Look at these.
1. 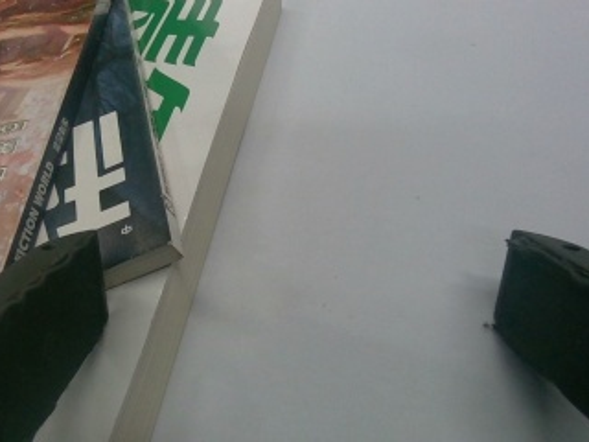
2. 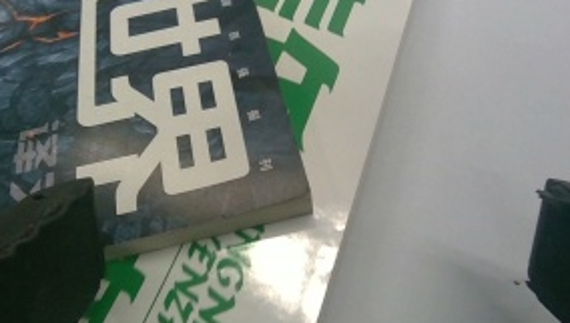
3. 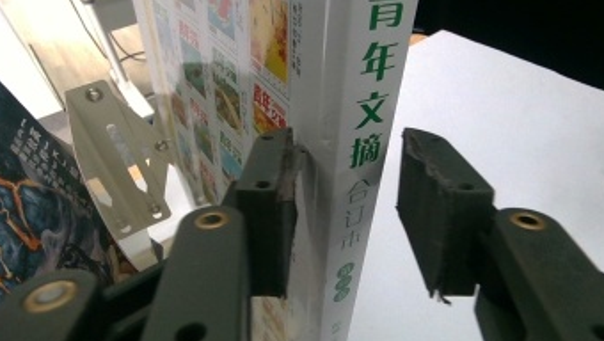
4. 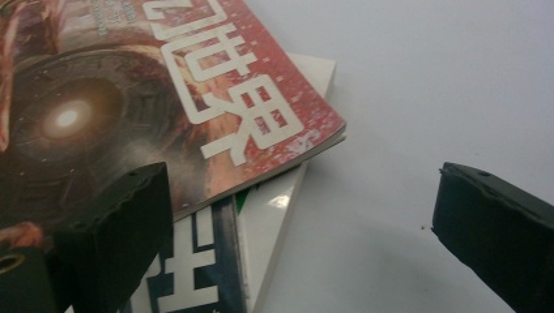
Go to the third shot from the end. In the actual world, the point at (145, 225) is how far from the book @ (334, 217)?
Roughly 43 millimetres.
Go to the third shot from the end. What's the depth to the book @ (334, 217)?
Roughly 102 millimetres.
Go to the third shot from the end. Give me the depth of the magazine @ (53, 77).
Roughly 106 millimetres.
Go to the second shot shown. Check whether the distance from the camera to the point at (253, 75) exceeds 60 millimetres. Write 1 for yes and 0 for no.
1
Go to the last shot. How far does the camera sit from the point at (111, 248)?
Roughly 61 millimetres.
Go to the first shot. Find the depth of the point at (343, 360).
Roughly 98 millimetres.
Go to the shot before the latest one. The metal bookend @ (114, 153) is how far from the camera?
Roughly 269 millimetres.
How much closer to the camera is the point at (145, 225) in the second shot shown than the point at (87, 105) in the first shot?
24 millimetres.
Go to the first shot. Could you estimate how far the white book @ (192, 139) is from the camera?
Roughly 117 millimetres.
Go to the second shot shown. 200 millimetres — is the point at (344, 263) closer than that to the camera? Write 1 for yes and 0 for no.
1
